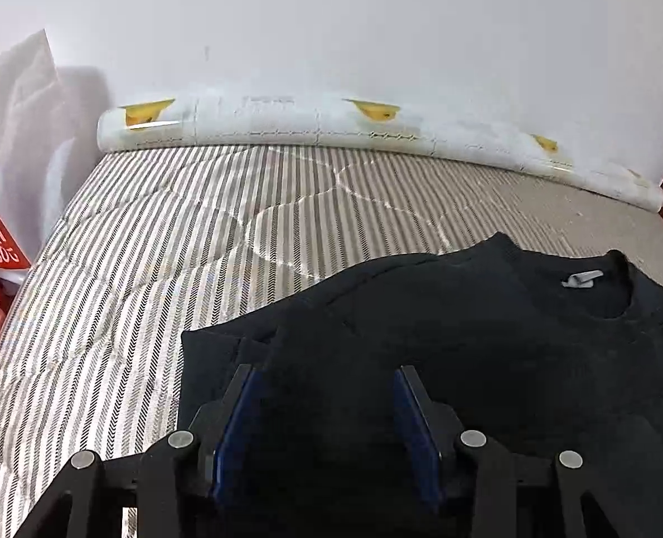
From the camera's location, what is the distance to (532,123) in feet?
1.258

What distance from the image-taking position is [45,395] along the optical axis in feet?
0.421

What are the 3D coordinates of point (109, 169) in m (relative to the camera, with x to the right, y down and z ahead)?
(-0.219, -0.101, 0.276)

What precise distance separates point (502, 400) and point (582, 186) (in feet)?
1.325

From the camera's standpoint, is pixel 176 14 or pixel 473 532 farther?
pixel 176 14

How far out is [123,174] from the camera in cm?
27.1

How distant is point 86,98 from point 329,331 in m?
0.377

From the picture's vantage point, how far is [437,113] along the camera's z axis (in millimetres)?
358

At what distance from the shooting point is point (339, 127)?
0.318 metres

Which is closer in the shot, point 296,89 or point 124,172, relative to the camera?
point 124,172

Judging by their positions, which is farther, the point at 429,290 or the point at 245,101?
the point at 245,101

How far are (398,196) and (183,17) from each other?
29.4cm

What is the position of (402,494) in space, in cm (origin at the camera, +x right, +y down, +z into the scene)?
(2.9, 9.1, 11.4)

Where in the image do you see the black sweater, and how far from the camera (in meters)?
(527, 373), 0.160 meters

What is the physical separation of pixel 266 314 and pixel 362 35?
0.311 meters

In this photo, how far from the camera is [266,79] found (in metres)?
0.327

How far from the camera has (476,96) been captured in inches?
14.14

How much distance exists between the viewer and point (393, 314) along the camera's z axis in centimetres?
17.8
